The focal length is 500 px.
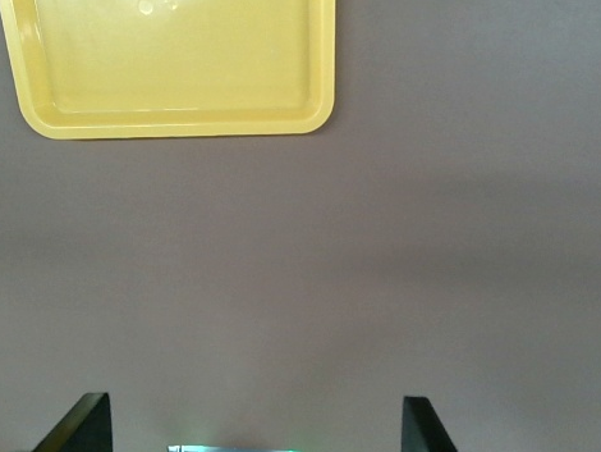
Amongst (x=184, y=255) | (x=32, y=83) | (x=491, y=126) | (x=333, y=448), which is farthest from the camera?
(x=333, y=448)

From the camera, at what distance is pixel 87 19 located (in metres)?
0.514

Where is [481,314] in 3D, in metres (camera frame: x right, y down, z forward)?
(0.235, 0.115, 0.645)

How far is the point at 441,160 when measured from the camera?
575mm

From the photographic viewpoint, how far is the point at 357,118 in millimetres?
556

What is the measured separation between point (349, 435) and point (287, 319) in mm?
212

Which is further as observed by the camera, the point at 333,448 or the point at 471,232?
the point at 333,448

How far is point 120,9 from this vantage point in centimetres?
51.1

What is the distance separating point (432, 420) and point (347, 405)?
593 mm

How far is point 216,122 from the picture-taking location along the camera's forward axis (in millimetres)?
530

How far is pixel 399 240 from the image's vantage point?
0.607 metres

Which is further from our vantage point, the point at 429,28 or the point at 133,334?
the point at 133,334

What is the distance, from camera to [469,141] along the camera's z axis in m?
0.568

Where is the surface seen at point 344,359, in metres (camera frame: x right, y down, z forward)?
(0.059, 0.178, 0.663)

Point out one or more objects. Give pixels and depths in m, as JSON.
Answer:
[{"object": "yellow tray", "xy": [170, 19], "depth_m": 0.516}]

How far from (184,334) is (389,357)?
0.273m

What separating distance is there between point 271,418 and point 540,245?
0.425 m

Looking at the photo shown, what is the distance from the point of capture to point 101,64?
1.736ft
